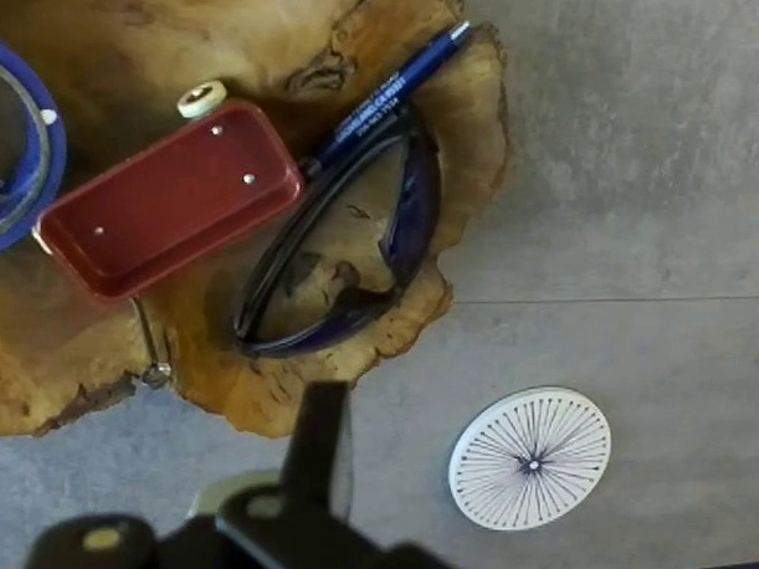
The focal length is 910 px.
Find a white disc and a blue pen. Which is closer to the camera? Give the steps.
White disc: pixel (531, 456), depth ≈ 54.9 cm
Blue pen: pixel (393, 92), depth ≈ 37.7 cm
Compare the depths: 37.7 < 54.9
Answer: blue pen
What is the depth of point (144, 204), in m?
0.375
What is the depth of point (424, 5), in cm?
36.4
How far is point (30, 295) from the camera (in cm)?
39.1
